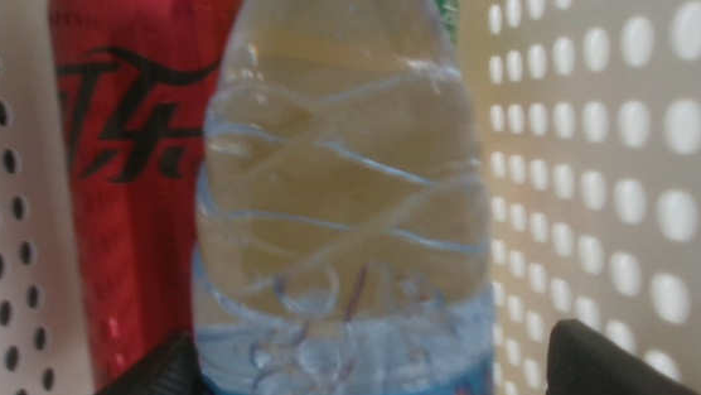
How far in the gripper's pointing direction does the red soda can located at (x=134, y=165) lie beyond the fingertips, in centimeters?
Still 3.2cm.
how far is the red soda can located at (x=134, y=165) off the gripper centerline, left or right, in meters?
0.057m to the left, more or less.
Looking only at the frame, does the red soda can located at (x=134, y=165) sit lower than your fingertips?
No.
